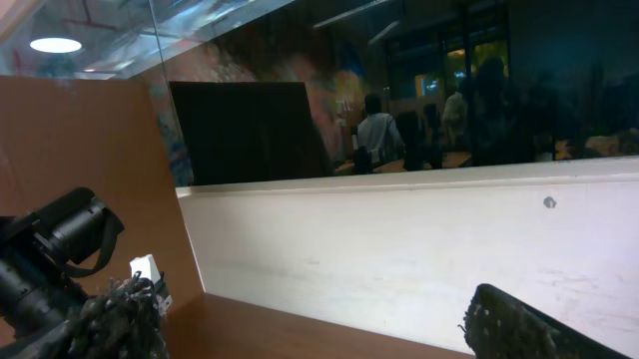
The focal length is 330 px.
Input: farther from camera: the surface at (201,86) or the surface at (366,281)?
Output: The surface at (201,86), I'd say.
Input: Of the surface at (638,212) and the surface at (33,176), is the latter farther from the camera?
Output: Yes
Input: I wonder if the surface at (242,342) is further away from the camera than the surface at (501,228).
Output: Yes
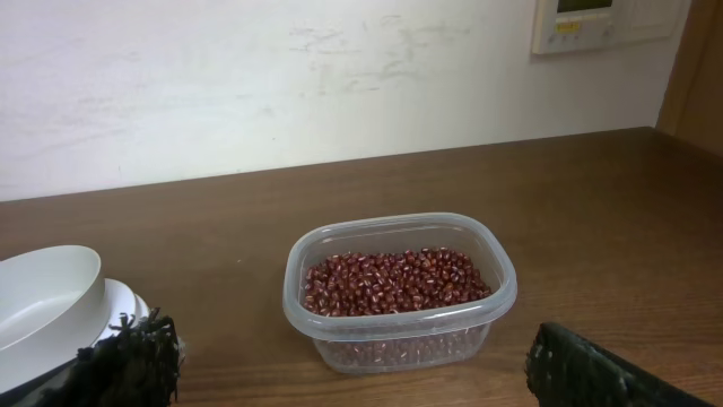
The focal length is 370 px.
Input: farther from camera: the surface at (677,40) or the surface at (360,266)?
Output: The surface at (677,40), I'd say.
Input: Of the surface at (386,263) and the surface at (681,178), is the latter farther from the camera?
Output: Yes
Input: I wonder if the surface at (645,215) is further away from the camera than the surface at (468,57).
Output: No
